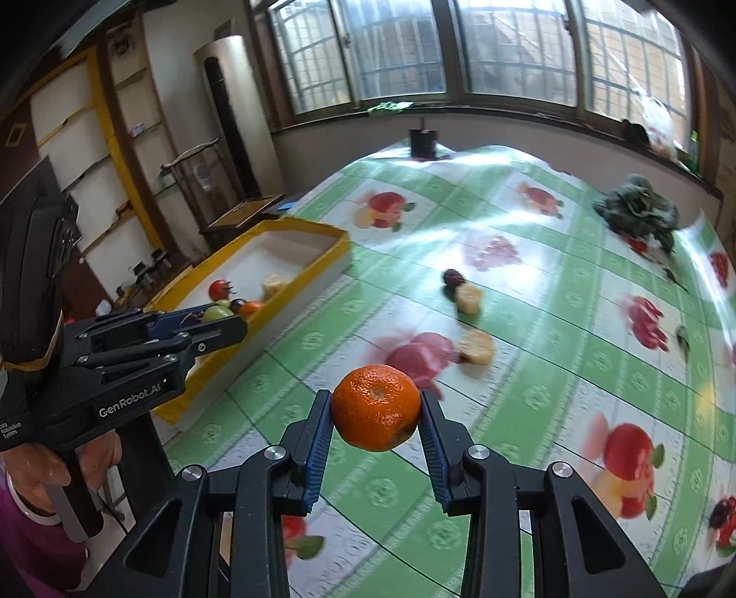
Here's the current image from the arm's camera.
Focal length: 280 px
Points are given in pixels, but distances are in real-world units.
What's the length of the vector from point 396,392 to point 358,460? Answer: Somewhere around 11.0 cm.
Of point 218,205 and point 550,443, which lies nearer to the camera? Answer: Point 550,443 is the nearer one.
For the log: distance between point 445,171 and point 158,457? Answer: 57.2 cm
